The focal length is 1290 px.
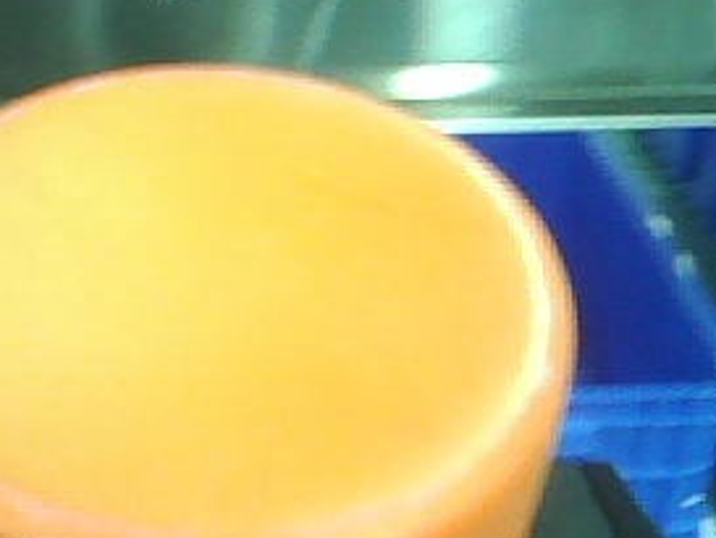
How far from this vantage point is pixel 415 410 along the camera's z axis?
7.6 centimetres

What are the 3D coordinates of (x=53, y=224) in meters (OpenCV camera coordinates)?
(-0.020, -0.003, 0.084)

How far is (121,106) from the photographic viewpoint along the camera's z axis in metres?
0.094

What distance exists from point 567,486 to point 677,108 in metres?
0.486

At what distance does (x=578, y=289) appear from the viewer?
3.468ft

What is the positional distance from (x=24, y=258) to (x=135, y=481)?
0.061 ft

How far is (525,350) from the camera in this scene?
0.080 metres

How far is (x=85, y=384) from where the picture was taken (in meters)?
0.075

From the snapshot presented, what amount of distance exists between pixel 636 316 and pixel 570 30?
1.563ft

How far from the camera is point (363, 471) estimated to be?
0.073 meters

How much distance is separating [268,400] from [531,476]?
0.053 feet

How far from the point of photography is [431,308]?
3.22 inches

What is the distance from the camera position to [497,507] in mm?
76

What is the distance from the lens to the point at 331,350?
0.079 m

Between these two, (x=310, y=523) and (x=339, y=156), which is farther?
(x=339, y=156)

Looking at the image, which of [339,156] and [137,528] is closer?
[137,528]

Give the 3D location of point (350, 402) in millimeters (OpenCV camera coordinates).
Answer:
(-1, 8, 76)

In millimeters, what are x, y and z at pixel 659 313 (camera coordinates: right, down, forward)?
(207, 30, 952)
